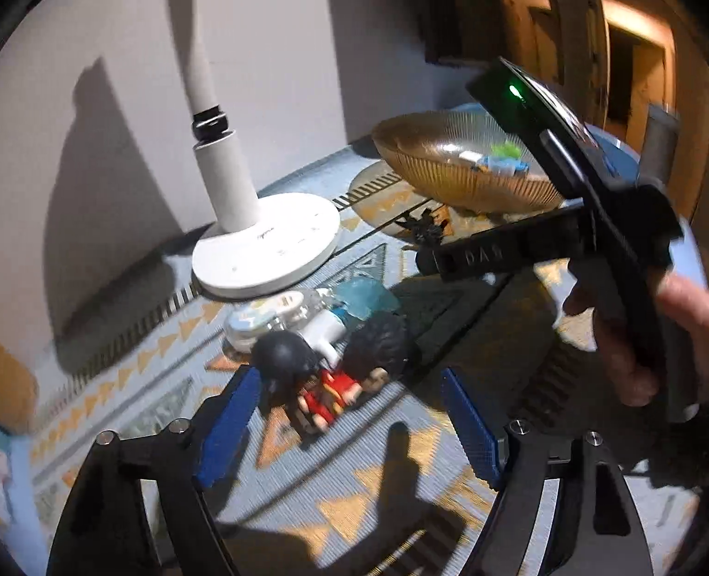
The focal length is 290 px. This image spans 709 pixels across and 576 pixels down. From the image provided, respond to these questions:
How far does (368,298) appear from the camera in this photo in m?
0.18

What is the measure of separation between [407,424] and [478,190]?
18.9cm

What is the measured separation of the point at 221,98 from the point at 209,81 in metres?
0.07

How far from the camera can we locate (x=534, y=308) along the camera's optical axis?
0.611 ft

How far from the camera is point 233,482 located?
0.12 m

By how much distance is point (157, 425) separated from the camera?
0.15m

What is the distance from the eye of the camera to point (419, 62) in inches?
15.43

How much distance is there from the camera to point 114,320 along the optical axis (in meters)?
0.23

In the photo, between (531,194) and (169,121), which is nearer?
(531,194)

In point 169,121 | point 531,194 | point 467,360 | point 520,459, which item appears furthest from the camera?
point 169,121

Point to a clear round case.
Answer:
(264, 317)

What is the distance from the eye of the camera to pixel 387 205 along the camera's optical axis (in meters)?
0.31

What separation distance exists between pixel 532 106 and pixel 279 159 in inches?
12.73

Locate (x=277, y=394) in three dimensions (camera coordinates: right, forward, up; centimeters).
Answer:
(-4.1, 14.1, -5.7)

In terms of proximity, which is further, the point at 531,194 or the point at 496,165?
the point at 496,165

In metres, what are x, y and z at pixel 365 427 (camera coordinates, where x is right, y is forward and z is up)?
(0.006, 0.145, -0.078)

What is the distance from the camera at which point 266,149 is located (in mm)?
322

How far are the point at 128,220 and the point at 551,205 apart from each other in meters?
0.45
